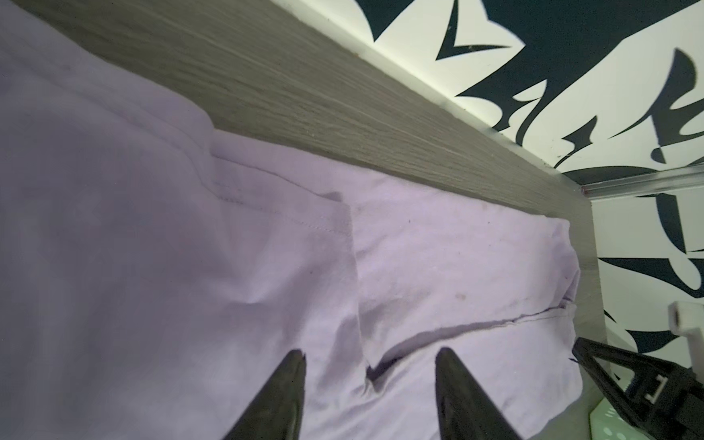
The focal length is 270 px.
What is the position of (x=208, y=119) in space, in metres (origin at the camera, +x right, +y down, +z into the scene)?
(-0.073, -0.049, 0.142)

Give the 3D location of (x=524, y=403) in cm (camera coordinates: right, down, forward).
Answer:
(19.7, 19.5, 29.9)

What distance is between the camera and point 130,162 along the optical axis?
12.2cm

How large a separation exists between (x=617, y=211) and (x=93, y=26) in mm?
844

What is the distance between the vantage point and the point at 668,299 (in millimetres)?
503

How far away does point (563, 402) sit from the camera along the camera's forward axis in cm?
35.8

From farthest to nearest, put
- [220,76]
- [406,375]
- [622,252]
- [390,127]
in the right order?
[622,252]
[390,127]
[406,375]
[220,76]

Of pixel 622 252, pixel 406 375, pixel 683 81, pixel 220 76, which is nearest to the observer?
pixel 220 76

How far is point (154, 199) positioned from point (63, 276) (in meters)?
0.039

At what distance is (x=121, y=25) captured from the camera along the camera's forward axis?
0.125m

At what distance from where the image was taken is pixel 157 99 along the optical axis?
0.427 ft

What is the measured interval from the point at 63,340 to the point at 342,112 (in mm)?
175

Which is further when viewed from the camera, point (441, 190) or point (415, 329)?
point (441, 190)

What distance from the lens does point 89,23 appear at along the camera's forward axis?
0.390 feet

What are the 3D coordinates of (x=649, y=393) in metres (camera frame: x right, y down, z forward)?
(0.282, 0.155, 0.243)

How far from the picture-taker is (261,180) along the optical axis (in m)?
0.153

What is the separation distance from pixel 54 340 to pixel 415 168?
0.738 feet

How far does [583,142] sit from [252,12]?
501mm

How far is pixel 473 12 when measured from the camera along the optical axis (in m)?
0.213

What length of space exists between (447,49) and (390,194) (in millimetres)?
156

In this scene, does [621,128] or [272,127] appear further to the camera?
[621,128]

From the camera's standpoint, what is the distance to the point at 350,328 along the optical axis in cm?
16.8

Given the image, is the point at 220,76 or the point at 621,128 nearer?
the point at 220,76
